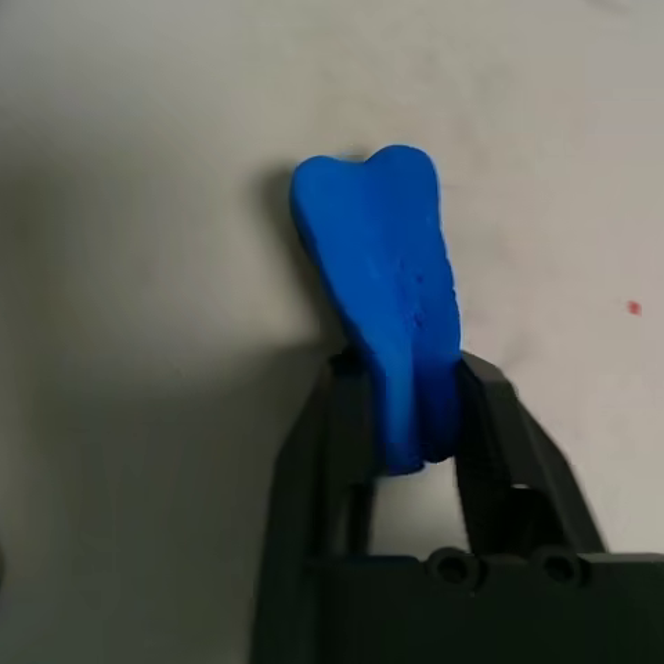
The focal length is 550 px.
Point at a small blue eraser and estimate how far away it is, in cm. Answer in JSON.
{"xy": [379, 298], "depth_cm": 11.7}
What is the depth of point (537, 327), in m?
0.162
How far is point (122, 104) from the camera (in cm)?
13.8
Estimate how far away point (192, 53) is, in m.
0.140
